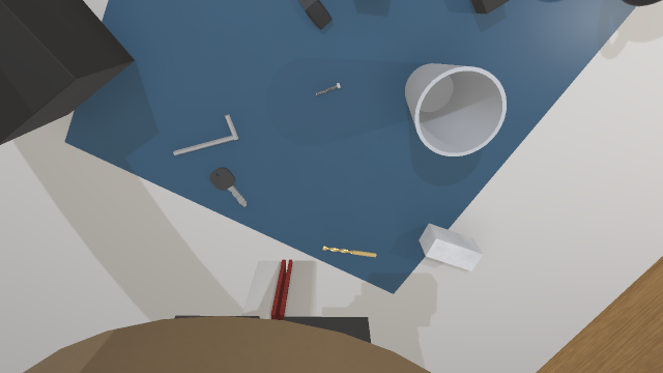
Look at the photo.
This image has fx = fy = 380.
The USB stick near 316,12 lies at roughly 32 cm from the camera.
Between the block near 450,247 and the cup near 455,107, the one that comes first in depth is the cup.
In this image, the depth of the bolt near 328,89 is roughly 36 cm.
